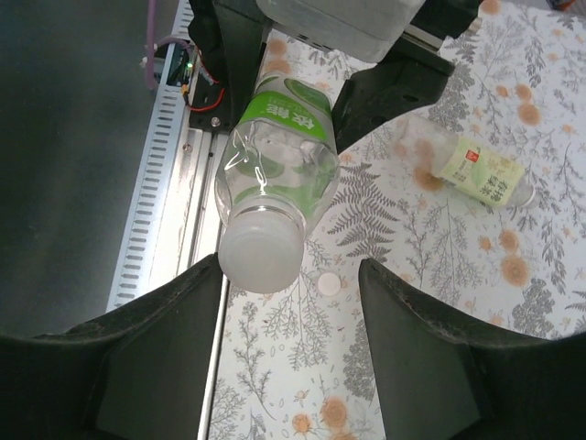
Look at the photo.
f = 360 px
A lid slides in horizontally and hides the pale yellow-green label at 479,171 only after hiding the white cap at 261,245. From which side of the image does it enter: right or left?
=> Left.
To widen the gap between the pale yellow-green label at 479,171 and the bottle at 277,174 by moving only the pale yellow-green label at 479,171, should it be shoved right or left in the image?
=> Right.
